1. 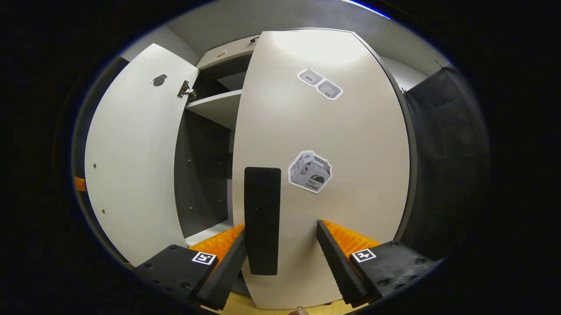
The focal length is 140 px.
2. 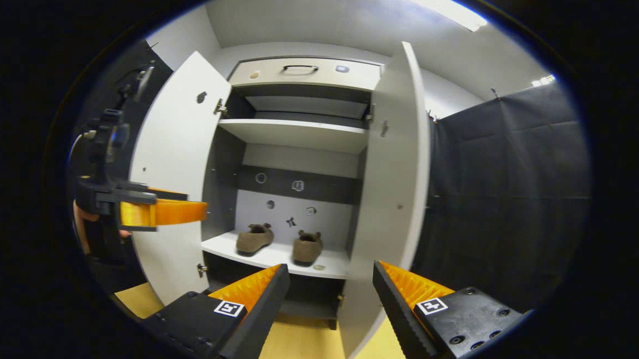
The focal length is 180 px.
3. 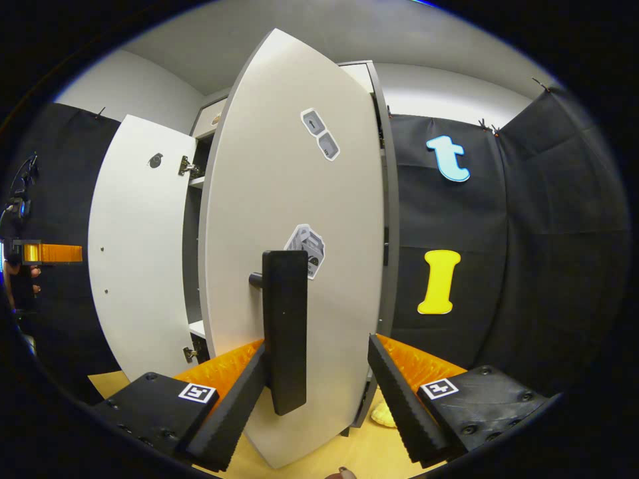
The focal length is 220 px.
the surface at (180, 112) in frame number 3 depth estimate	126.6 cm
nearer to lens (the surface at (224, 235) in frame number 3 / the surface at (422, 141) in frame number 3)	the surface at (224, 235) in frame number 3
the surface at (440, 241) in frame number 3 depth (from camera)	78.7 cm
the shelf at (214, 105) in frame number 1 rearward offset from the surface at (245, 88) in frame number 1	15.9 cm
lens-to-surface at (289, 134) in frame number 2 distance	57.7 cm
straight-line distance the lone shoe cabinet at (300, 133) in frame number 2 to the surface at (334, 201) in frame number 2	33.1 cm
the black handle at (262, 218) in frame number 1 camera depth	12.2 cm
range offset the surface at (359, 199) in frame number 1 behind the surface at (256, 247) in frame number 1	2.5 cm
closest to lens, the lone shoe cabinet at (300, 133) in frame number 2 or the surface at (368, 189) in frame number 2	the surface at (368, 189) in frame number 2
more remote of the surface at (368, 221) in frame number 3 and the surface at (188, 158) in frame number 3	the surface at (188, 158) in frame number 3
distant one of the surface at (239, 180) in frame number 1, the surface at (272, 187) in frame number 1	the surface at (239, 180) in frame number 1
